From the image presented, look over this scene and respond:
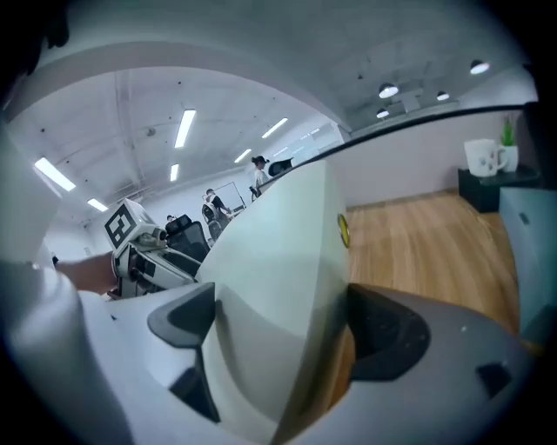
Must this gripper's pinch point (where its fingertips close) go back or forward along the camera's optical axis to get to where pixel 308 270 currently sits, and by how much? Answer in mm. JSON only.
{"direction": "back", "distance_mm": 41}

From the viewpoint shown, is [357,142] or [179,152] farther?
[179,152]

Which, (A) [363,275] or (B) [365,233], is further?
(B) [365,233]

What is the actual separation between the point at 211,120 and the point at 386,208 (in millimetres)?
4340

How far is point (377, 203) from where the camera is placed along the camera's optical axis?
1.414 feet

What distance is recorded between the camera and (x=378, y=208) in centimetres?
40.1

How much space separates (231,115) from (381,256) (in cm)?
450.9

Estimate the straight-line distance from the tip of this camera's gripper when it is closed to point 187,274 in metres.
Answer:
0.130

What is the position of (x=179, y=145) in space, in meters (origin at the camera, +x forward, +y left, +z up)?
(2.411, 2.321, 1.744)

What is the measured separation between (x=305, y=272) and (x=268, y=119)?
5.253 m

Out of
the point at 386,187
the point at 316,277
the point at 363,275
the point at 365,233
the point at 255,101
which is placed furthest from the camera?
the point at 255,101

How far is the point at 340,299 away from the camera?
0.234ft

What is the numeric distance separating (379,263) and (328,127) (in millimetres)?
5299

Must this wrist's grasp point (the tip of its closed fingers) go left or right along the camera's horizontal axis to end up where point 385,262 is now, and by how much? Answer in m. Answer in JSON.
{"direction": "right", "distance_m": 0.212}

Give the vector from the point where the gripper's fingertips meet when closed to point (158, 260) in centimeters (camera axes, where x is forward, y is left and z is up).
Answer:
(3.6, 16.1, -0.5)

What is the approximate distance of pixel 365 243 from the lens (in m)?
0.280

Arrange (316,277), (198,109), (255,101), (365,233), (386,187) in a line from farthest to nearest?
(255,101), (198,109), (386,187), (365,233), (316,277)

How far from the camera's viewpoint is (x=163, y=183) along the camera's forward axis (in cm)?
428.9

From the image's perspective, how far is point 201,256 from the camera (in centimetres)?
149.5

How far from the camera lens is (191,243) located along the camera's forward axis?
1477mm

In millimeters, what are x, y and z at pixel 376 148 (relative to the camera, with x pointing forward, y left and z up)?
(368, -349, 254)

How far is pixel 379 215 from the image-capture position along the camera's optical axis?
0.362 metres

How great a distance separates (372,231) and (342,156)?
0.317 meters

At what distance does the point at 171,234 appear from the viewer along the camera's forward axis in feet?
4.455

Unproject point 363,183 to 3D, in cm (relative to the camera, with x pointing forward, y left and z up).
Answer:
(45.1, -33.3, 14.0)

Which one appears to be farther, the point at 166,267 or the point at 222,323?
the point at 166,267

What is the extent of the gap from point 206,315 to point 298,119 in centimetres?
549.0
